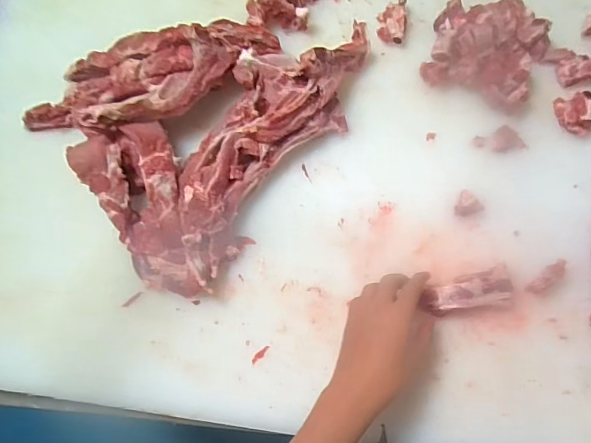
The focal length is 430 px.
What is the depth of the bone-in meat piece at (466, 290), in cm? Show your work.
Endpoints: (420, 306), (511, 280)
Real size ≈ 11.5 cm
Size in pixels = √((511 − 420)² + (306 − 280)²) = 95 px
Distance from the camera = focal length × real size / size in pixels = 430 × 11.5 / 95 = 52.1 cm
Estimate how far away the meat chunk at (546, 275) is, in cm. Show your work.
Endpoints: (526, 291), (565, 261)
Real size ≈ 6.2 cm
Size in pixels = √((565 − 526)² + (291 − 261)²) = 49 px
Distance from the camera = focal length × real size / size in pixels = 430 × 6.2 / 49 = 54.4 cm
